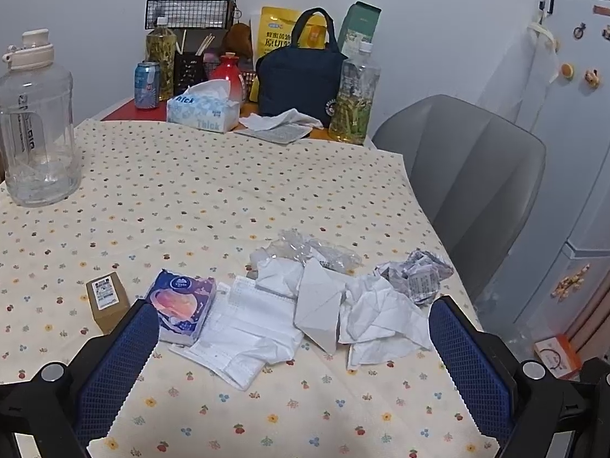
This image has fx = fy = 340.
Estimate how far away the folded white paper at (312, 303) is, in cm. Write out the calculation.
Actual span ≈ 3.7 cm
Edges: (297, 300), (340, 310)
Apparent span = √((340 − 297)² + (310 − 300)²) = 44 px
Depth = focal length × actual span / apparent span = 340 × 3.7 / 44 = 28.6 cm
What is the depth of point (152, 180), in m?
0.470
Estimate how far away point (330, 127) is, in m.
0.764
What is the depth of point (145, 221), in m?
0.382
